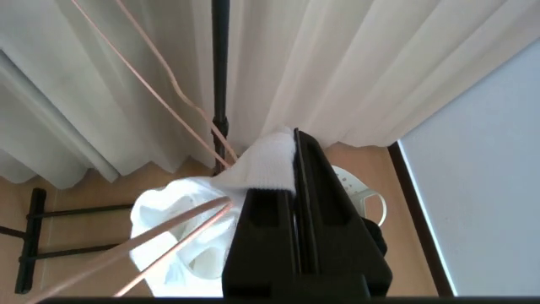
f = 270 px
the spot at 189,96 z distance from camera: 83.2 cm
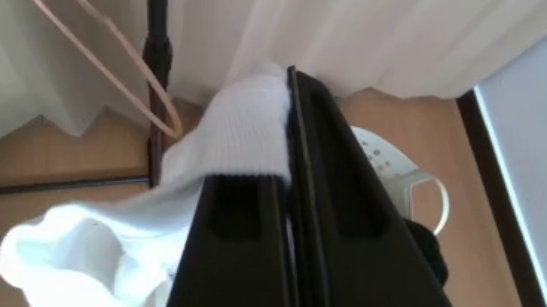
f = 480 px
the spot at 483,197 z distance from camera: 153.0 cm
